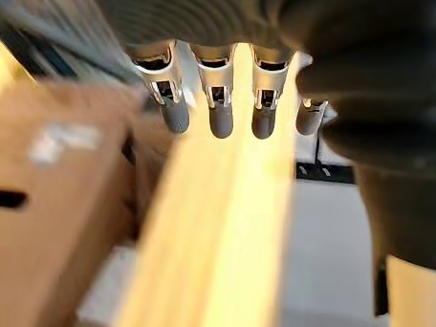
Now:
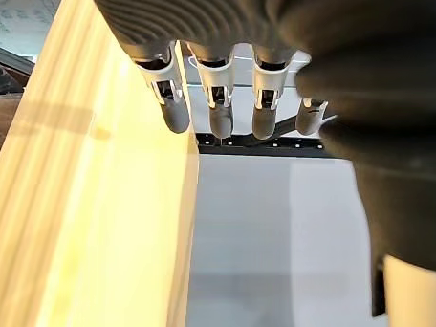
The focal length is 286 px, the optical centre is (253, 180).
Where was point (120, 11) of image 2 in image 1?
on the gripper
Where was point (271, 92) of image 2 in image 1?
on the gripper
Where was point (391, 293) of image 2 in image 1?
on the gripper
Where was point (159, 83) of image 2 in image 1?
on the gripper
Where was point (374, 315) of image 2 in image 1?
on the gripper
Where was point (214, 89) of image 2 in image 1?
on the gripper
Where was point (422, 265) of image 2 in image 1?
on the gripper
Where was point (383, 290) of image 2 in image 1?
on the gripper
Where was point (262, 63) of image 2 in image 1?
on the gripper
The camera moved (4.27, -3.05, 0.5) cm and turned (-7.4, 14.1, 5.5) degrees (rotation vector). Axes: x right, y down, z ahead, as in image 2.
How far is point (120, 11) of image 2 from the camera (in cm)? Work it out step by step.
Match in image 1: it moves with the camera, so can't triangulate
Estimated depth ~ 8.0 cm
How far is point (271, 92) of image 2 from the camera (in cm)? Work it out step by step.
Match in image 1: it moves with the camera, so can't triangulate
Estimated depth ~ 14.0 cm
